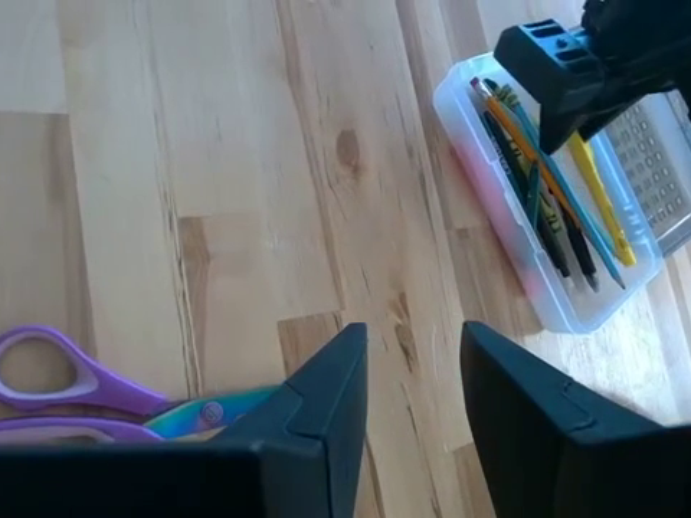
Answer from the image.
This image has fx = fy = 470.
Operator: In this image, should the gripper shift left or right to narrow the gap between itself and the scissors at (100, 389)?
[a] right
[b] left
Robot: [b] left
Operator: To back off from the yellow pencil at (583, 157), should the gripper slide right or left?
[a] left
[b] right
Robot: [a] left
Operator: Moving the yellow pencil at (583, 157) so it sits at the scissors at (100, 389): farther from the camera, or closer to the camera?
[a] closer
[b] farther
Robot: [a] closer
Operator: Ignoring horizontal offset, is the scissors at (100, 389) down or up from the yellow pencil at (583, 157) in the frame?
[a] up
[b] down
Robot: [b] down
